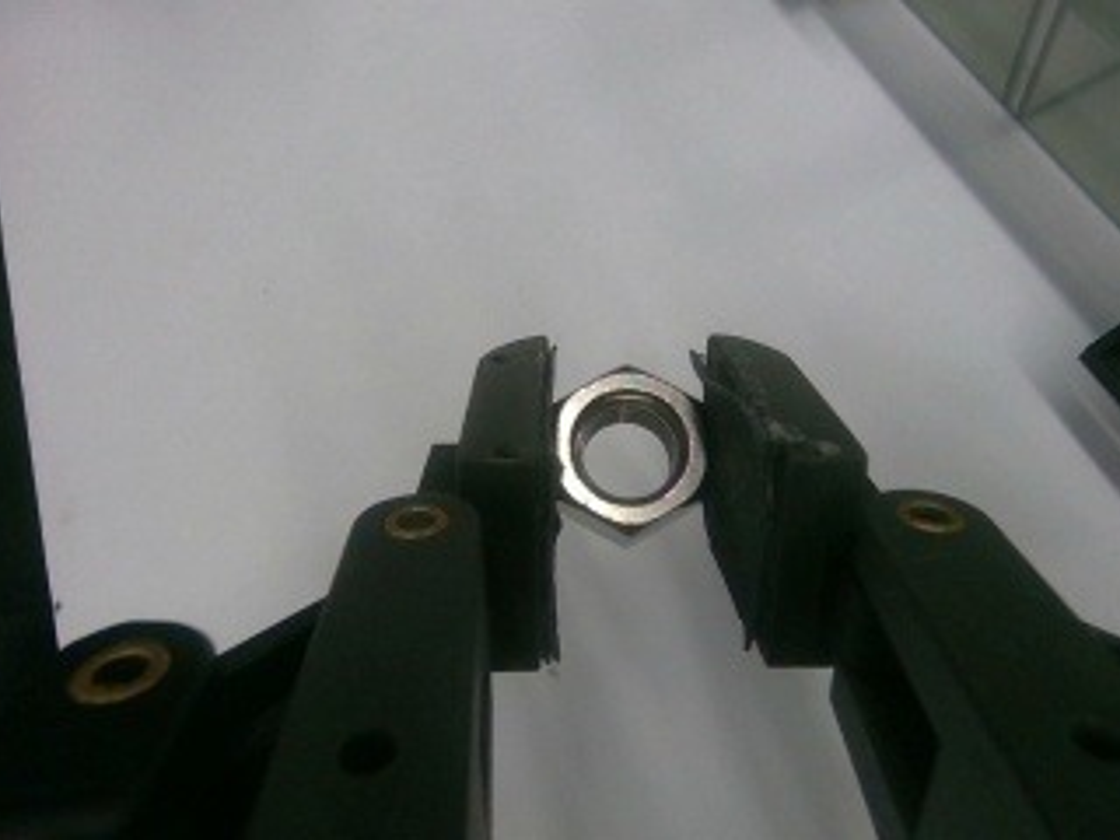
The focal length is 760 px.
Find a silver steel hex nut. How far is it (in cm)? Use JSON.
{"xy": [628, 397], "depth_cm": 10.0}
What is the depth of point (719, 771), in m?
0.115
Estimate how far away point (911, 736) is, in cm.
6.8
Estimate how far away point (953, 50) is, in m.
0.143
